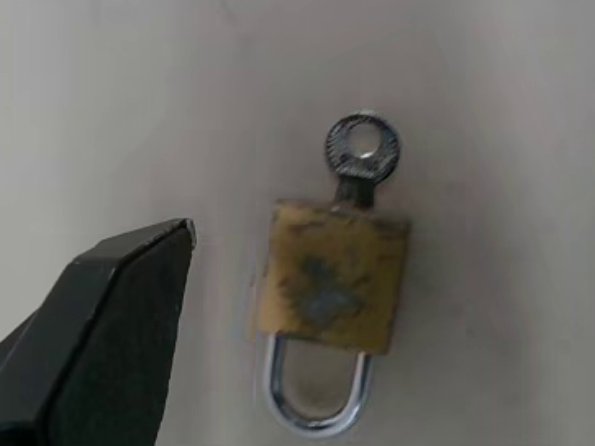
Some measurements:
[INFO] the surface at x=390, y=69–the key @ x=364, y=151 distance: 1.4 cm
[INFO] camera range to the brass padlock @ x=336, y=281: 10.4 cm
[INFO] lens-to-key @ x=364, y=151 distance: 10.8 cm
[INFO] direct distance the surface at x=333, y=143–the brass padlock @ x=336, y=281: 2.3 cm
